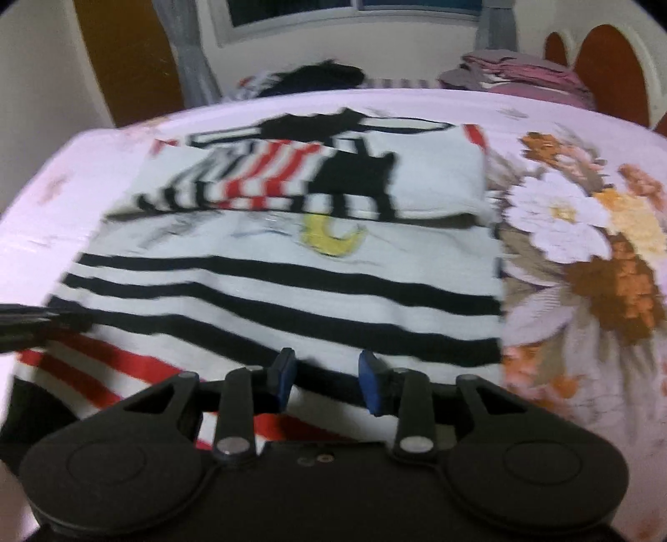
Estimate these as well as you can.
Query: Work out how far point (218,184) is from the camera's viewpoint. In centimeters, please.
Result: 30.4 cm
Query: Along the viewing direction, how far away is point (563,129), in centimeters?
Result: 34.9 cm
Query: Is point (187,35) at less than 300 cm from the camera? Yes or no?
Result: yes
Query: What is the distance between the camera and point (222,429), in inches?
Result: 2.4 in
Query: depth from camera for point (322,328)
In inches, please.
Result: 7.7 in
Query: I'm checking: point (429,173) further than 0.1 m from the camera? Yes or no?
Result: yes
